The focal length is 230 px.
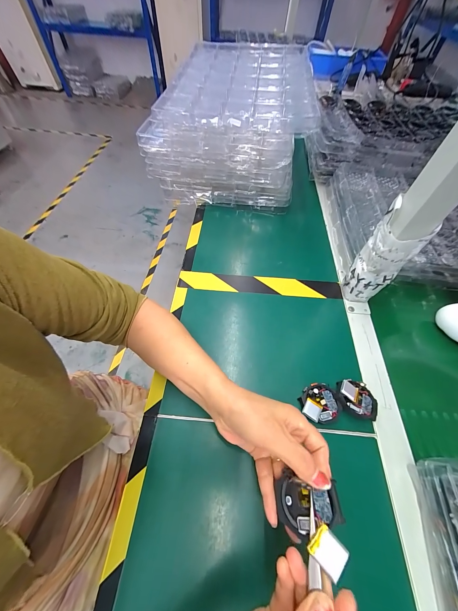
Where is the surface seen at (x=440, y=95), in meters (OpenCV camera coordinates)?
(0.958, -0.955, 1.032)

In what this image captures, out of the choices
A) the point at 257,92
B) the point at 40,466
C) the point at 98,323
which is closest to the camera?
the point at 40,466

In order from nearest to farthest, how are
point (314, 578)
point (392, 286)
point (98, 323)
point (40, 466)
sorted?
1. point (314, 578)
2. point (40, 466)
3. point (98, 323)
4. point (392, 286)

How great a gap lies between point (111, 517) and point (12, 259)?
1.382ft

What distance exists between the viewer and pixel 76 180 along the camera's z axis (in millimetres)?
2035

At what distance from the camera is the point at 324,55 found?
1.302 meters

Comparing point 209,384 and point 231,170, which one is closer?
point 209,384

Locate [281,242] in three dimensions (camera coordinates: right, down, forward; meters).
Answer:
(0.133, -0.161, 0.576)

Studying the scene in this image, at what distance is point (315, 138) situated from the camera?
1.912 feet

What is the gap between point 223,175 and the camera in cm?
48.0

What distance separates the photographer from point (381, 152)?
53.5cm

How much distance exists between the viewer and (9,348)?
18.1 cm

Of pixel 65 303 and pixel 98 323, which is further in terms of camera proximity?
pixel 98 323

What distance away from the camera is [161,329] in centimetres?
29.5

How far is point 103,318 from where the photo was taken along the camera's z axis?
0.848ft

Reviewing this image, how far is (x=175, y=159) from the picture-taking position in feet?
1.484

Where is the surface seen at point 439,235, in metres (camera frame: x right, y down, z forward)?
(0.408, -0.136, 0.436)

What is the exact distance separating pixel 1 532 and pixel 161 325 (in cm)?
21.2

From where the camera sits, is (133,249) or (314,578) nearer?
(314,578)

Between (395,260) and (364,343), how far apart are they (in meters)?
0.130

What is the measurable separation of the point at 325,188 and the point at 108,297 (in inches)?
23.62

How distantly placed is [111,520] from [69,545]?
6.8 centimetres

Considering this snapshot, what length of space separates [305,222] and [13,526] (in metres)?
0.630
